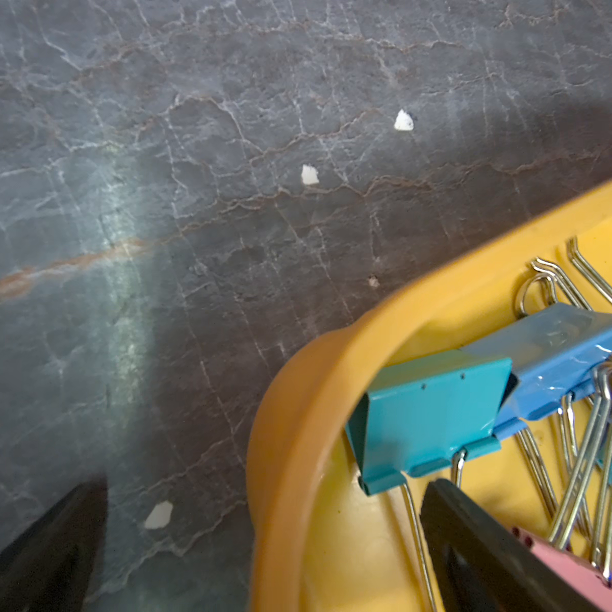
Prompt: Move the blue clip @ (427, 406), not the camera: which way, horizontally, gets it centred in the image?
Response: Left.

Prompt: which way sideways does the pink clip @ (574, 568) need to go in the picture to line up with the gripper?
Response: Left.

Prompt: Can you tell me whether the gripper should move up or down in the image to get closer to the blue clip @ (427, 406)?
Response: Up.

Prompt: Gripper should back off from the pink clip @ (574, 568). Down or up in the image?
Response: Up.

